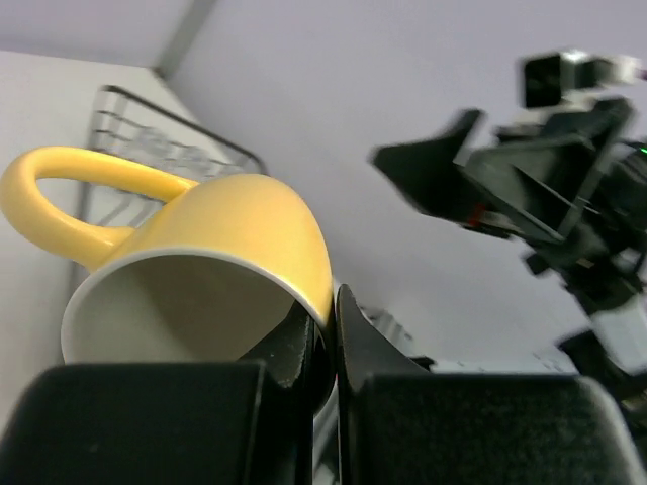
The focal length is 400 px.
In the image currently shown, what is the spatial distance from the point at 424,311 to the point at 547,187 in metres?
0.626

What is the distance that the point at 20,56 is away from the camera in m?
0.594

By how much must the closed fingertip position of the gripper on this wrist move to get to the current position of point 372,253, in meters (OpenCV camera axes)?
(0.093, 0.000, 0.686)

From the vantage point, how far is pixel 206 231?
0.109m

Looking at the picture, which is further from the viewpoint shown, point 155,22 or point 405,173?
point 155,22

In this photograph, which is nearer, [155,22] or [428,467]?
[428,467]

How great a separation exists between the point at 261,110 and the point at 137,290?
74.8 centimetres

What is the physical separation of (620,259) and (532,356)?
1.674 ft

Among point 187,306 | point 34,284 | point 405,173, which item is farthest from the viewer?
point 34,284

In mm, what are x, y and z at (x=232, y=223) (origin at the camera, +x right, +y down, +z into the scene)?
(-28, -6, 115)

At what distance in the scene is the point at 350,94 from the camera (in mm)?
752

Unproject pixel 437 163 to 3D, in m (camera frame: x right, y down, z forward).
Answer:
(0.089, -0.067, 0.325)

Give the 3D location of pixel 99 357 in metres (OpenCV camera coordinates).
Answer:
(-0.074, 0.036, 0.126)

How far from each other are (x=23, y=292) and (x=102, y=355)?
35.3cm

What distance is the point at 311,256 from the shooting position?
0.129 meters

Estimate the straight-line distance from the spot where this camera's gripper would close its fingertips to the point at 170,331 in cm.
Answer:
6.3

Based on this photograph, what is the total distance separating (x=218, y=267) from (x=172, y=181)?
43 millimetres

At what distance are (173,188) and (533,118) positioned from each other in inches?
11.47

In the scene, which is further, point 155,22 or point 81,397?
point 155,22

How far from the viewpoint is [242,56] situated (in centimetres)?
80.6

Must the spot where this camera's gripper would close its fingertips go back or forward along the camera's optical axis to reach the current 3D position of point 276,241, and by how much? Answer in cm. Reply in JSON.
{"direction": "back", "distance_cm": 3.2}

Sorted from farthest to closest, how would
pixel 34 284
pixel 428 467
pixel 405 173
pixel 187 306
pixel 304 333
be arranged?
pixel 34 284
pixel 405 173
pixel 187 306
pixel 304 333
pixel 428 467

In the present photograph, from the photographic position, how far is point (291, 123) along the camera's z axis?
0.812 m

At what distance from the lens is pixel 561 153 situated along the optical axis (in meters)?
0.239

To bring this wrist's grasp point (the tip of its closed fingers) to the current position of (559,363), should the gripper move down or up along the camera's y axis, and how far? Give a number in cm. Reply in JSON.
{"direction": "down", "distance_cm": 14.4}

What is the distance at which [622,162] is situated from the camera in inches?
11.93

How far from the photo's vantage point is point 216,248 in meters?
0.103
